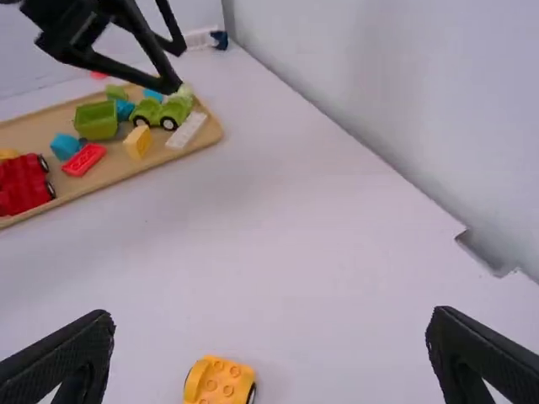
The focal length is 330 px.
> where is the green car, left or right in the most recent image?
Left.
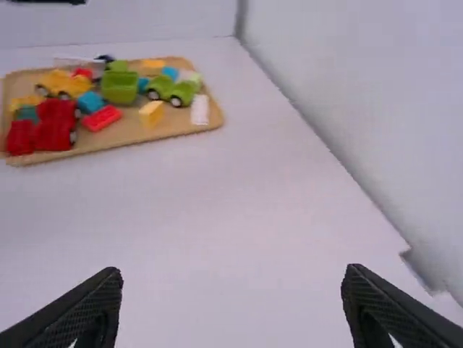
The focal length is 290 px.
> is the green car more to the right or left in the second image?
Left.
